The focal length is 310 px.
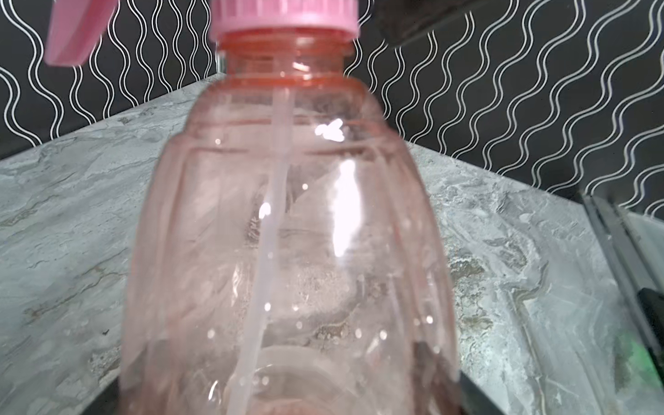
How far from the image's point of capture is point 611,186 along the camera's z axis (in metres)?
0.549

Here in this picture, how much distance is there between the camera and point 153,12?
455mm

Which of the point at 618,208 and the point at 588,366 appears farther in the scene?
the point at 618,208

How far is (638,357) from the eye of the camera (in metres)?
0.342

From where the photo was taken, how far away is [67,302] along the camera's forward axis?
0.226 metres

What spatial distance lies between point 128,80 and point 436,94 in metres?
0.529

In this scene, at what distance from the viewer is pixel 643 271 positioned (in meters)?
0.444

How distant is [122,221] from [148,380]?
0.279 meters

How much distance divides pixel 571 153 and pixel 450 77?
0.223 meters

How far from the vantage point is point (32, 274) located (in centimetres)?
23.3

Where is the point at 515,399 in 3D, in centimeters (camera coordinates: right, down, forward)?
(14.5, 14.4, 27.7)

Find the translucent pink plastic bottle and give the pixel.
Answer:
(290, 260)

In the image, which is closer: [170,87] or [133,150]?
[133,150]

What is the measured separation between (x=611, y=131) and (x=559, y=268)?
24.6 centimetres

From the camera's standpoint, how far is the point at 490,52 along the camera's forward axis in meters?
0.500

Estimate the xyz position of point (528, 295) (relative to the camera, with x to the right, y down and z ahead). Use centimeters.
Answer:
(20.9, 8.7, 36.6)

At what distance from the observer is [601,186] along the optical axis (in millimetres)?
554

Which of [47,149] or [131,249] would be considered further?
[47,149]
